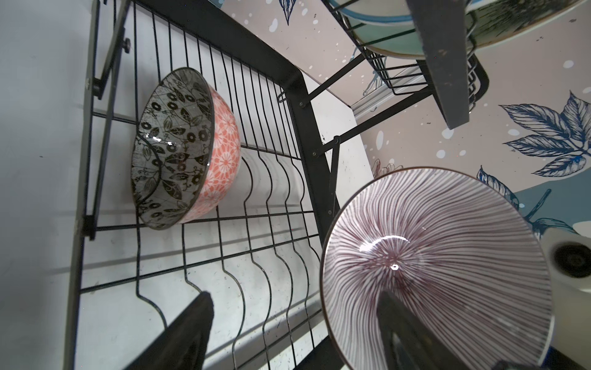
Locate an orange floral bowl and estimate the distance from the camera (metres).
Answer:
[188, 147], 0.212 metres

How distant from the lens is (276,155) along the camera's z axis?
1.109 feet

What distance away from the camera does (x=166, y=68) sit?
245mm

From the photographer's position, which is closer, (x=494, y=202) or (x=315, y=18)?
(x=494, y=202)

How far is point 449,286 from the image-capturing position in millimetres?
126

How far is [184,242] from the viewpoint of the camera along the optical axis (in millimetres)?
200

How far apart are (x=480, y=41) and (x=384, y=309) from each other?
0.16m

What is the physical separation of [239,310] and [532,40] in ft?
2.78

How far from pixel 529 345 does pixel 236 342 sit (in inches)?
8.66

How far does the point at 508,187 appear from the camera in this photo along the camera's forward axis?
20.45 inches

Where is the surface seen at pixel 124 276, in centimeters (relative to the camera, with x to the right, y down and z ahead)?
(-13.6, 7.2, 16.6)

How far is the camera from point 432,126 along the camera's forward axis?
0.65 meters

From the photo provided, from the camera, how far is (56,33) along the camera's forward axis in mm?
190

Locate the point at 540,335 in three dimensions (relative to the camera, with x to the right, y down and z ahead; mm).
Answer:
(119, 70, 100)

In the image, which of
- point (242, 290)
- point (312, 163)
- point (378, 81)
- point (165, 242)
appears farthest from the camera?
point (378, 81)

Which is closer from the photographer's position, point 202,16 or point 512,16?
point 512,16

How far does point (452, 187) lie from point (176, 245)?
0.23 m

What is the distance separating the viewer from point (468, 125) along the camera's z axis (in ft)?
1.93
